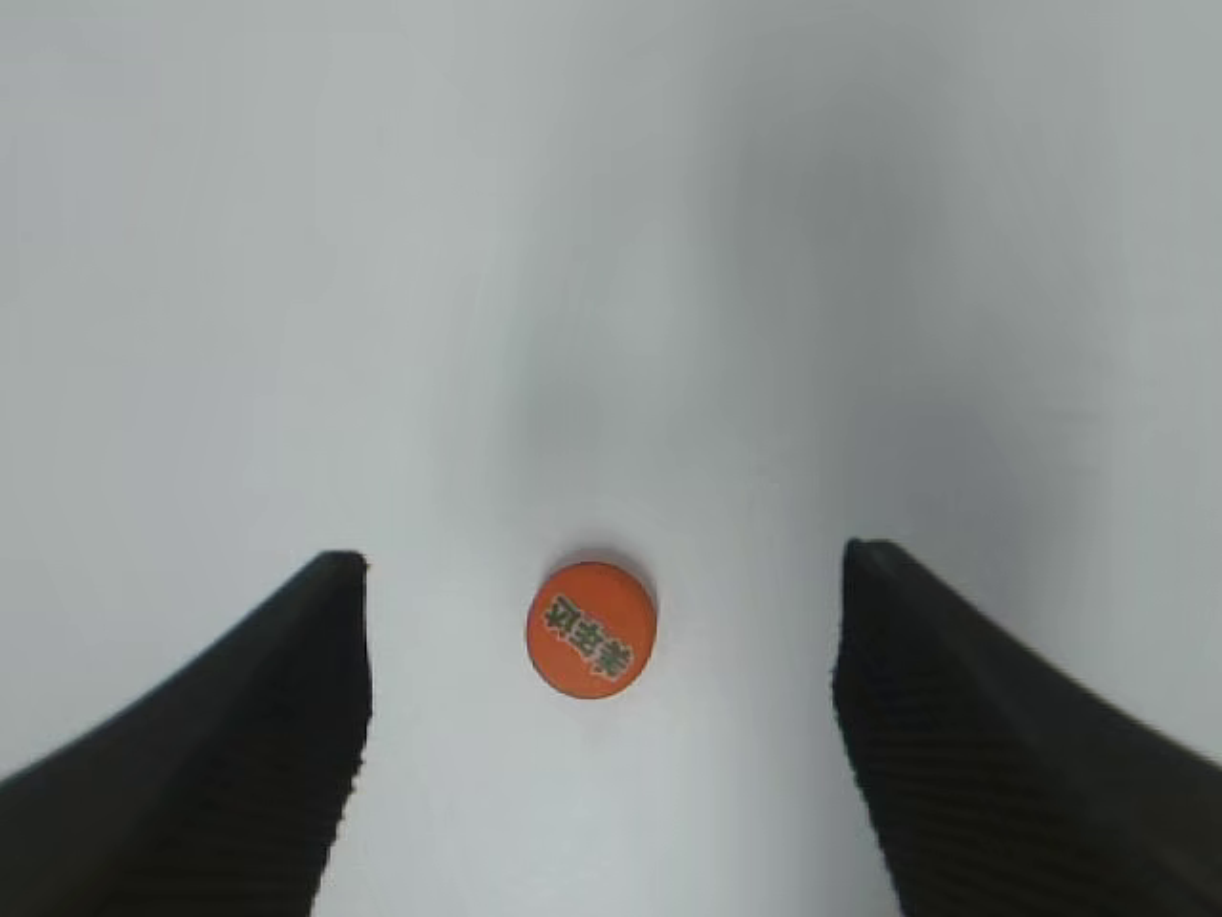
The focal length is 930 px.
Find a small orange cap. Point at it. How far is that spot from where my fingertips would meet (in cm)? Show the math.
Where the fingertips would meet: at (606, 620), depth ≈ 12.1 cm
Small orange cap: at (592, 625), depth ≈ 19.8 cm
Forward = object depth - fingertip depth = 19.8 - 12.1 = 7.7 cm
Right of the fingertips ≈ -0.4 cm
Down from the fingertips ≈ 1.7 cm
Straight-line distance = √(forward² + right² + down²) = √(7.7² + (-0.4)² + 1.7²) = 7.9 cm
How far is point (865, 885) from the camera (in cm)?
20.6
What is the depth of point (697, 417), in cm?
21.0
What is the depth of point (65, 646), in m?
0.226
